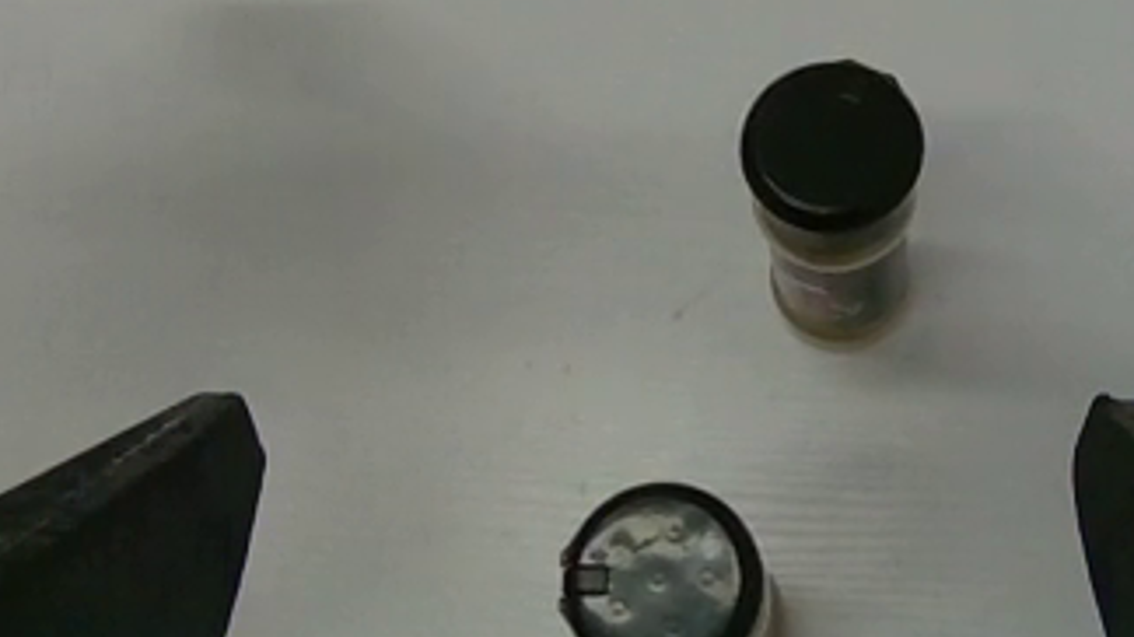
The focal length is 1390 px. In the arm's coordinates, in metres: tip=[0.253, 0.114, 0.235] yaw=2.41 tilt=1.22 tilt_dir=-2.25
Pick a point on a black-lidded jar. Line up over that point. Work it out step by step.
Black-lidded jar: at (834, 134)
Where the gripper would land: (762, 578)
Offset right in the image ≈ 0.019 m
Offset up in the image ≈ 0.096 m
Image right, in the arm's axes = (cos(yaw), sin(yaw)) = (cos(2.41), sin(2.41)) = (-0.744, 0.668)
Image up, in the arm's axes = (-sin(yaw), cos(yaw)) = (-0.668, -0.744)
Move = offset right × image right + offset up × image up = 0.019 × (-0.744, 0.668) + 0.096 × (-0.668, -0.744) = (-0.078, -0.059) m
Target = tip + move = (0.253, 0.114) + (-0.078, -0.059) = (0.175, 0.055) m
Length of the move = √((-0.078)² + (-0.059)²) = 0.098 m
Already lined up (within 0.02 m)? 0.098 ≥ 0.02, so no
